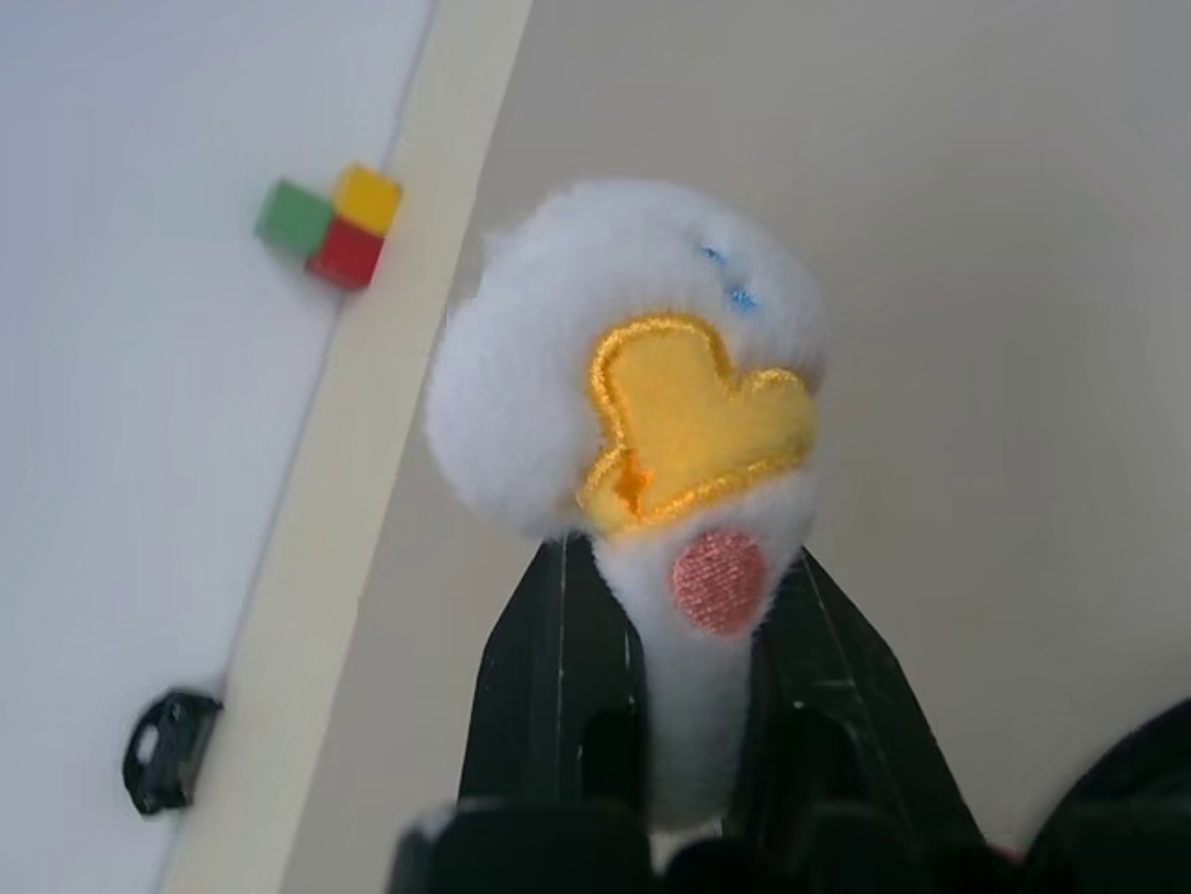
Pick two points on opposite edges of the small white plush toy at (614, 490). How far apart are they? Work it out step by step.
True span ≈ 3.8 cm
Edges: (428, 435), (800, 546)
Span in pixels = √((800 - 428)² + (546 - 435)²) = 388 px
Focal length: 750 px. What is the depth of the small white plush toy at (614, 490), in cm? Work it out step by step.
Depth = focal length · true span / span in pixels = 750 · 3.8 / 388 = 7.3 cm
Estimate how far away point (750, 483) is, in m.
0.065
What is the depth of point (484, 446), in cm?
7.1
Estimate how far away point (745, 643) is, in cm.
6.4
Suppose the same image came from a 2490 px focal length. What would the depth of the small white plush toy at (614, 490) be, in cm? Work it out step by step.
Depth = focal length · true span / span in pixels = 2490 · 3.8 / 388 = 24.4 cm
